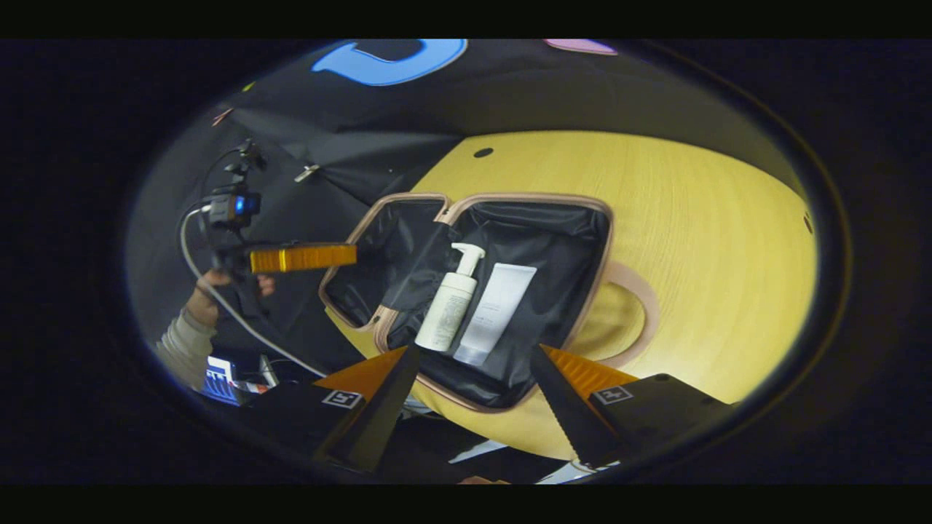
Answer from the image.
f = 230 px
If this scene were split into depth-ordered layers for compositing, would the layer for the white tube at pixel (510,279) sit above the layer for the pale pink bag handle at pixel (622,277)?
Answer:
No
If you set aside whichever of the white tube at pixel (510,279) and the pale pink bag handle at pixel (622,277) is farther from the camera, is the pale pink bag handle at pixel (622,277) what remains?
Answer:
Yes
